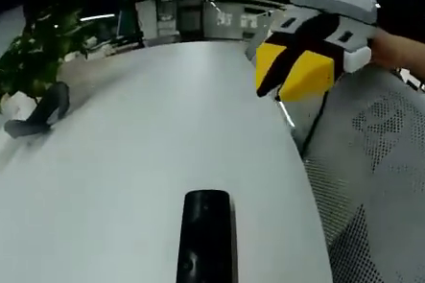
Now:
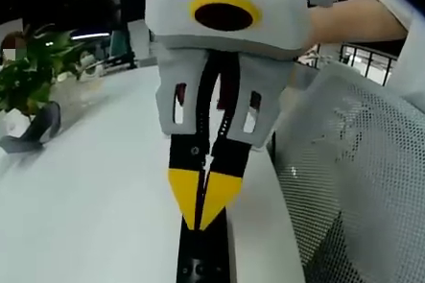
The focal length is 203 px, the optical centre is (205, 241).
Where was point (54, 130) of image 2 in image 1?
[62, 111]
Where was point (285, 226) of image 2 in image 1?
[311, 220]
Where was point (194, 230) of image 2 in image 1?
moved
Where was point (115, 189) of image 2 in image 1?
[134, 174]
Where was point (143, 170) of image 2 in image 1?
[163, 154]
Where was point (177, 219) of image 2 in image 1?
hidden
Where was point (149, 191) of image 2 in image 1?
[172, 177]
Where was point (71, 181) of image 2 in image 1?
[84, 165]
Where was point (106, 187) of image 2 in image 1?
[125, 172]
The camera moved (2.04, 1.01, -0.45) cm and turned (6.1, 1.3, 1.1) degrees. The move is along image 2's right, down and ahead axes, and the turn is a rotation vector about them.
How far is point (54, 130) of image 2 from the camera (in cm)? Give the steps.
Match in image 1: (62, 111)
Lens distortion: too large to triangulate
Depth ~ 32.2 cm
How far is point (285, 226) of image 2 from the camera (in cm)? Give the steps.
Match in image 1: (311, 220)
Lens distortion: too large to triangulate
Depth ~ 17.7 cm
